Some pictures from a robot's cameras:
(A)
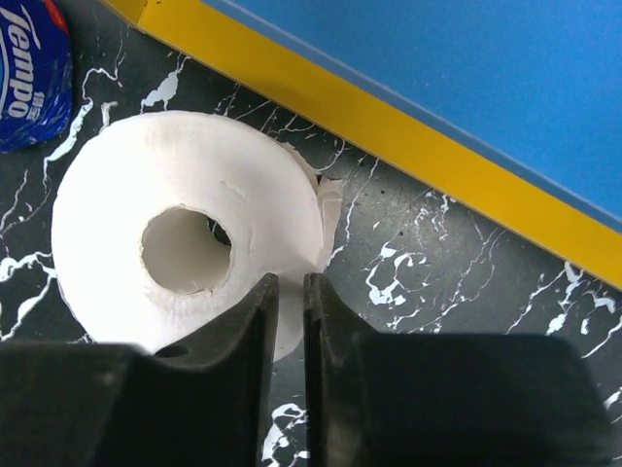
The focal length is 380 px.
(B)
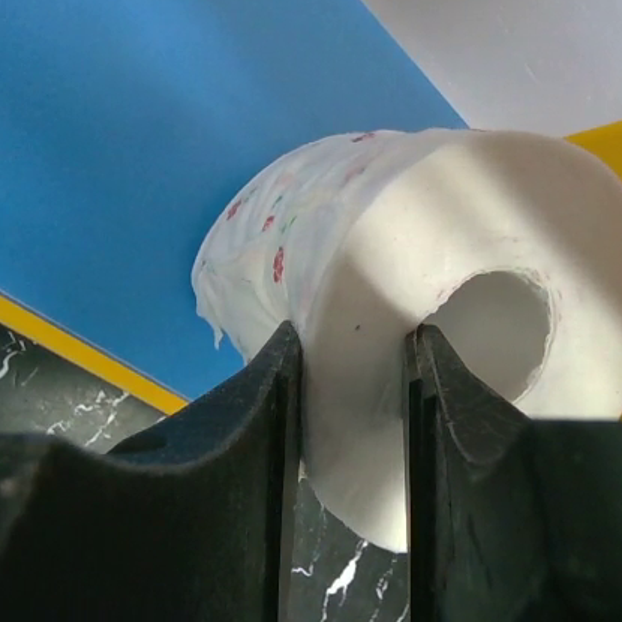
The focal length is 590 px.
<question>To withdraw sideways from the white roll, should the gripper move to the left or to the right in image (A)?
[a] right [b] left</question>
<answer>a</answer>
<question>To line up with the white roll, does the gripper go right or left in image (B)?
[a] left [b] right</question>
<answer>b</answer>
